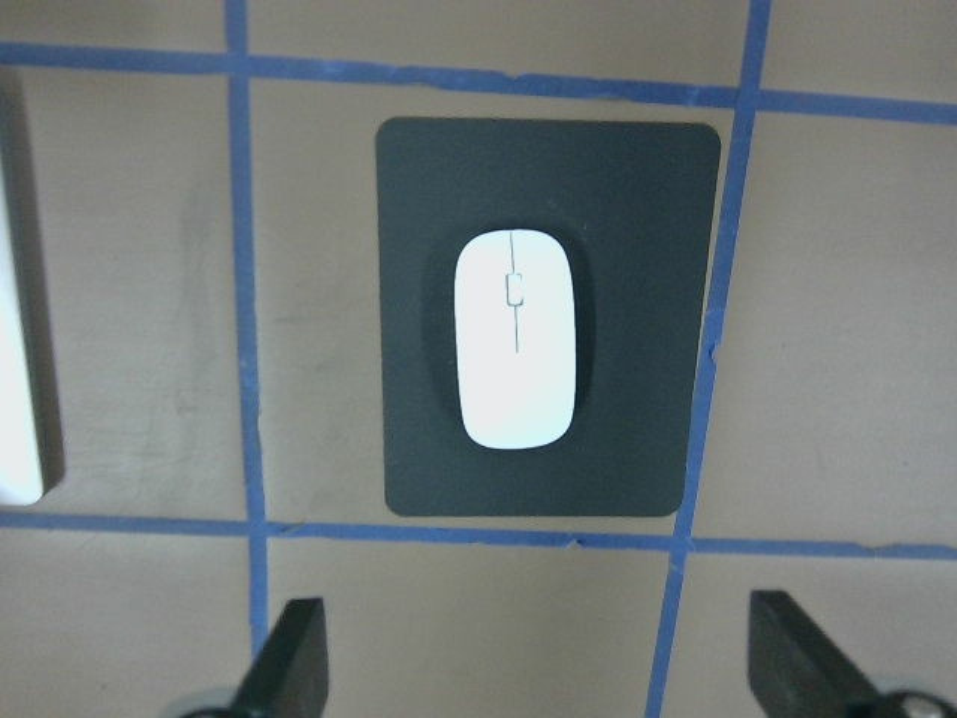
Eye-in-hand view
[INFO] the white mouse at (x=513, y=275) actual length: 11.1 cm
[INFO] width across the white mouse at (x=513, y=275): 5.7 cm
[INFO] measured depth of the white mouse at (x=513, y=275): 33.0 cm
